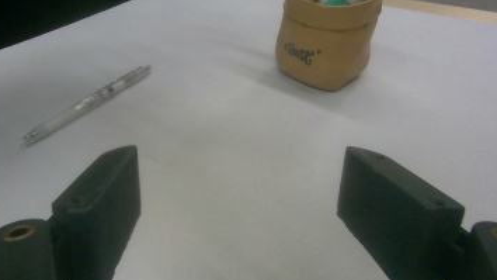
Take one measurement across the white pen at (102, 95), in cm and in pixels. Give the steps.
True size ≈ 14.4 cm
Edges: (22, 143), (149, 68)
Size in pixels = √((149 - 22)² + (143 - 68)²) = 147 px
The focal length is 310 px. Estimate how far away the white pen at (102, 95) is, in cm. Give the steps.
Distance = focal length · true size / size in pixels = 310 · 14.4 / 147 = 30.4 cm
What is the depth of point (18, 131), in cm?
28.5
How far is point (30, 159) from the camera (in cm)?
25.4
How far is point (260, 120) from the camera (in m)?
0.26
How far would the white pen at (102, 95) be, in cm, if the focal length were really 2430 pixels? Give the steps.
Distance = focal length · true size / size in pixels = 2430 · 14.4 / 147 = 238.0 cm
